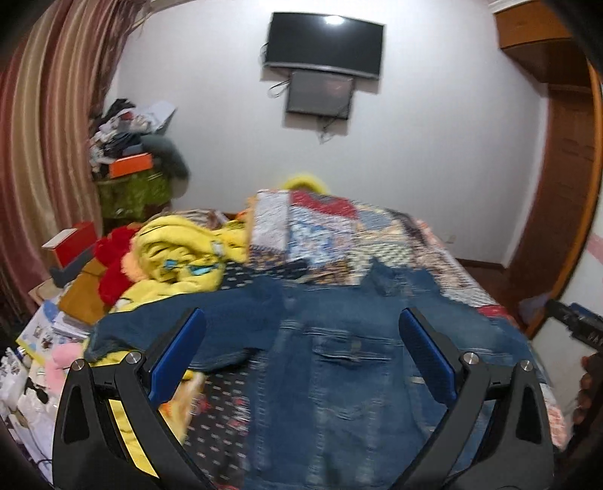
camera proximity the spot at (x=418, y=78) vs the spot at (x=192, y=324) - The spot at (x=192, y=324)
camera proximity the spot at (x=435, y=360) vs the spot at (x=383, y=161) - The spot at (x=435, y=360)
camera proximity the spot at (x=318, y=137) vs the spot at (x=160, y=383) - The spot at (x=160, y=383)
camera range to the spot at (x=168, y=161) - 1.281 m
